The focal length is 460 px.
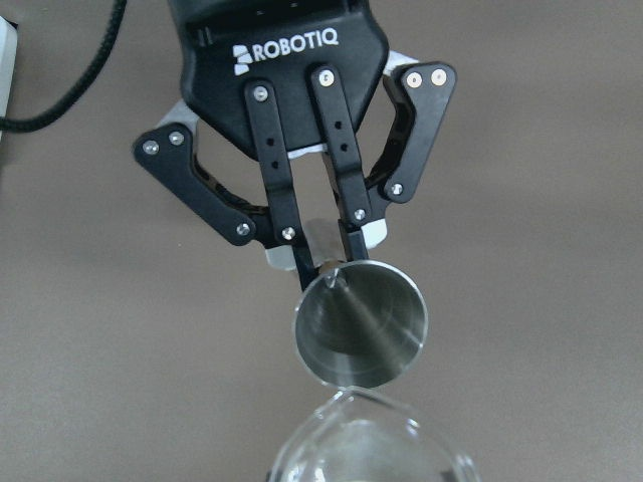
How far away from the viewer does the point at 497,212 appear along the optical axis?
363 millimetres

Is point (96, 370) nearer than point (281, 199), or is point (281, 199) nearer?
point (281, 199)

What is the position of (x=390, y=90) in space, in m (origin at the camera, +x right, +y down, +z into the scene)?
(0.030, -0.067, 0.208)

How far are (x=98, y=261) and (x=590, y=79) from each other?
1.378ft

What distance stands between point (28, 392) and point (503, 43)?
0.471 metres

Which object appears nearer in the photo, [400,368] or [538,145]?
[400,368]

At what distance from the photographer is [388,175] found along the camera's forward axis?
20.4 centimetres

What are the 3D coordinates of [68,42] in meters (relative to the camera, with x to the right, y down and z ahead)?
(-0.217, -0.169, 0.396)

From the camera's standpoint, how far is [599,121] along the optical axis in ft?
1.202

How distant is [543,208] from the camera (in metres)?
0.361

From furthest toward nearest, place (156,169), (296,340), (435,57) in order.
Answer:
(435,57) → (156,169) → (296,340)

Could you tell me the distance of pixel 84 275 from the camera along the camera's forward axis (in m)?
0.373

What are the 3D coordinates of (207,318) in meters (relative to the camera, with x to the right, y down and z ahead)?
(-0.090, 0.062, 0.365)

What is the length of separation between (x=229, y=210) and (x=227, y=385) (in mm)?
208

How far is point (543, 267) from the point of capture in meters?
0.356

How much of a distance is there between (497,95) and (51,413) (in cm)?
43.3

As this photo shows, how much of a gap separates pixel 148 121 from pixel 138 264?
119 mm

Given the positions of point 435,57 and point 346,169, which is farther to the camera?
point 435,57

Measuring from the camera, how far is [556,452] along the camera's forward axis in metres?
0.341

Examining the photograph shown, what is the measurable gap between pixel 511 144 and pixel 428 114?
204mm

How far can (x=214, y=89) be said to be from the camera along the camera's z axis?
7.11 inches

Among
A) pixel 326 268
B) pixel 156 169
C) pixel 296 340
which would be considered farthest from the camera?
pixel 326 268

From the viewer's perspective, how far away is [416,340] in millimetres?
170
